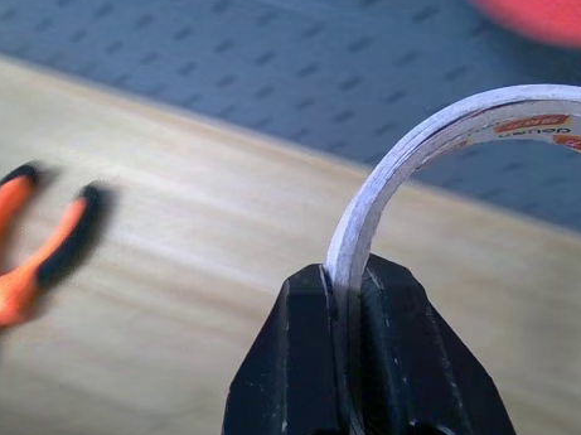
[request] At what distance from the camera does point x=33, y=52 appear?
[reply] 14.3 inches, roughly.
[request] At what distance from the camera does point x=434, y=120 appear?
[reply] 3.6 inches, roughly.
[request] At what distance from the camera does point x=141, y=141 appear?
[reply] 12.7 inches, roughly.
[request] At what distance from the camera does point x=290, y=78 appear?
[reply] 12.0 inches, roughly.
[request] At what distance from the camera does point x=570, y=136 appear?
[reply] 4.0 inches, roughly.
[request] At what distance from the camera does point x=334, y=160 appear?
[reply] 13.6 inches, roughly.
